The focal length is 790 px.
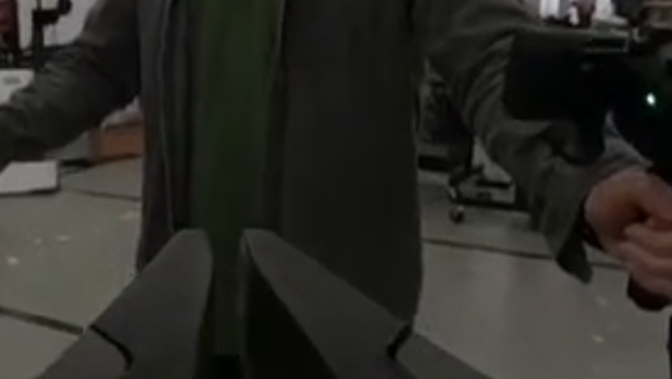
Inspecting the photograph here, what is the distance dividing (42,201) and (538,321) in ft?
9.350

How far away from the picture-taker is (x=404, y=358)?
7.3 cm

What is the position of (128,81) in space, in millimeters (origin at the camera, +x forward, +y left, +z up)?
(916, 247, 128)

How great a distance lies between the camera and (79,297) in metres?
3.210

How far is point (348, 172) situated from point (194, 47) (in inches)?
8.24

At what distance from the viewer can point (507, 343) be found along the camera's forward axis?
3054 millimetres

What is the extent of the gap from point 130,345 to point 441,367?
2.7 centimetres

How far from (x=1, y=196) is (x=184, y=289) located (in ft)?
16.493

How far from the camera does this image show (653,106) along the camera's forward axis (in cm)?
46.4

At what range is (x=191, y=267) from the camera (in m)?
0.090

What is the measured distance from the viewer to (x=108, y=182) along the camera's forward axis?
4.970 meters

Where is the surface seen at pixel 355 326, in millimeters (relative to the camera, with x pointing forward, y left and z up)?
(78, -1, -13)

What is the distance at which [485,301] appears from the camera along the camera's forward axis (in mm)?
3413

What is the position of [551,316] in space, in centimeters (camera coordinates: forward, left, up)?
(331.5, -79.8, -48.2)

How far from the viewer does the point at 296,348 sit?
8.2 centimetres

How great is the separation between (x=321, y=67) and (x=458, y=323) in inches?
99.07

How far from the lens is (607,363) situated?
9.644ft
